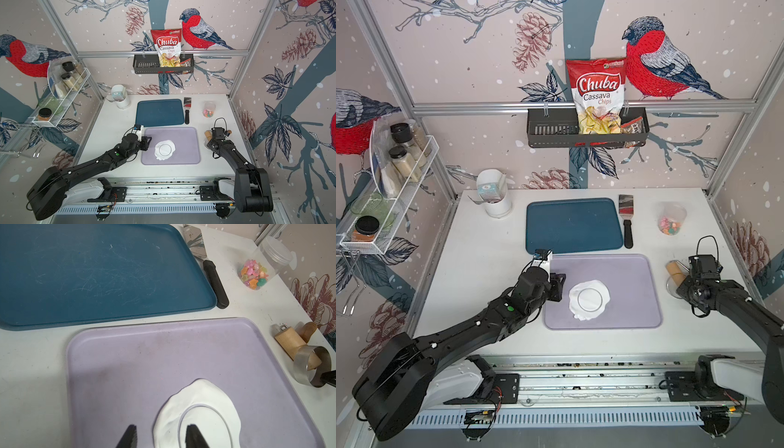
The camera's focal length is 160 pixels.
I need to line up with the dumpling wrapper near (212,432). How far sideways? Use centimetres. Digits only. Use signs: + is left.
Answer:
-6.9
Which is closer to your fingertips, the wooden roller near (289,343) or the lilac tray near (135,362)?
Answer:
lilac tray
From this vantage point, how far off is the dumpling wrapper near (212,432)? Use centimetres. Digits only.
Answer:
21.4
